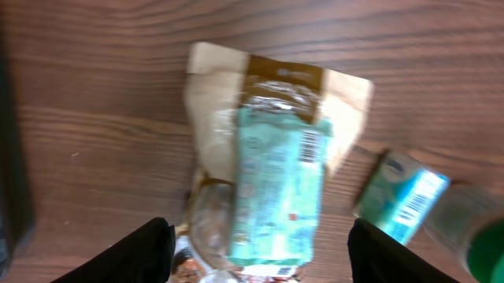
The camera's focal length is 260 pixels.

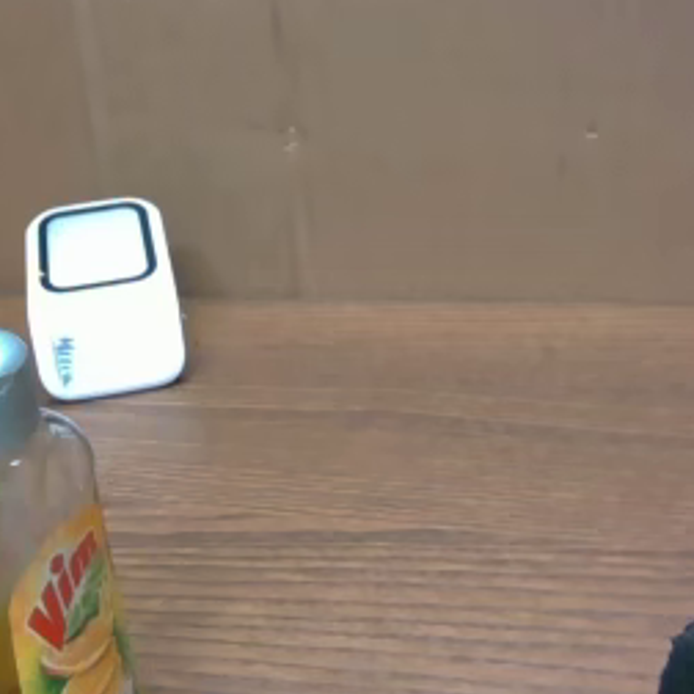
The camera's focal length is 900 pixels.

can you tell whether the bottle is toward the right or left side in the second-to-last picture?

Right

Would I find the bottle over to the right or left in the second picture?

Left

